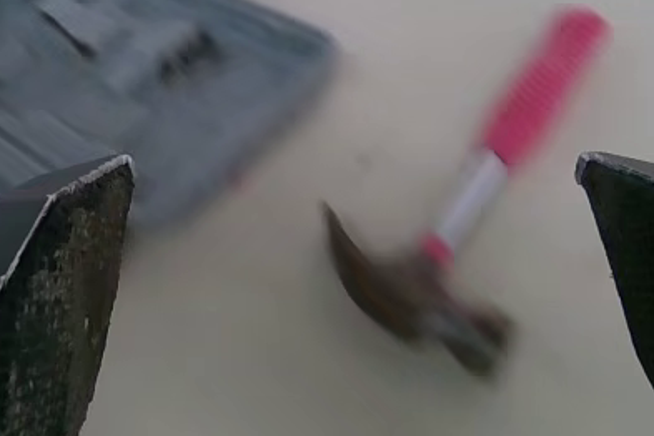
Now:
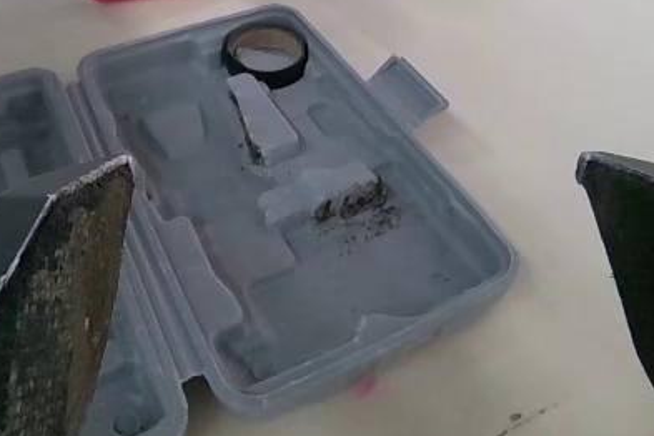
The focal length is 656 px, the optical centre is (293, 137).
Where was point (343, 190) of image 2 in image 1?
[176, 48]
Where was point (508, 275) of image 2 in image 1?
[327, 56]
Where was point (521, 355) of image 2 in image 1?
[360, 117]
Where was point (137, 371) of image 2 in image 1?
hidden
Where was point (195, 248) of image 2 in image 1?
[49, 131]
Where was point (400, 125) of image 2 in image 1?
out of view
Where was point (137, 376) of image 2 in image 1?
hidden
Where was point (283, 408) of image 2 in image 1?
[167, 213]
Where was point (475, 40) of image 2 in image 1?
out of view
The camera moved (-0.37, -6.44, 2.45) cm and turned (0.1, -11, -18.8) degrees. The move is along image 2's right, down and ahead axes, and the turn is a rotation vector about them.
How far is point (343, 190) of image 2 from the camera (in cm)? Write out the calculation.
In image 1: (176, 48)
Lens distortion: small
With the camera's turn undone = (176, 48) rotated by (-0.1, 11, 18.8) degrees = (335, 38)
Shift in y = 38 − 190 = -152 px
Pixels from centre = 38 − 137 = -99 px
Depth = (focal length × move down − pixels from centre × move ahead) ÷ shift = (656 × (-6.44) − (-99) × 2.45) ÷ (-152) = (-4224.64 − (-242.55)) ÷ (-152) = -3982.09 ÷ (-152) = 26.2 cm
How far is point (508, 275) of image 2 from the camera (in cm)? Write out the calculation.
In image 1: (327, 56)
Lens distortion: small
With the camera's turn undone = (327, 56) rotated by (-0.1, 11, 18.8) degrees = (479, 91)
Shift in y = 91 − 275 = -184 px
Pixels from centre = 91 − 137 = -46 px
Depth = (focal length × move down − pixels from centre × move ahead) ÷ shift = (656 × (-6.44) − (-46) × 2.45) ÷ (-184) = (-4224.64 − (-112.7)) ÷ (-184) = -4111.94 ÷ (-184) = 22.3 cm
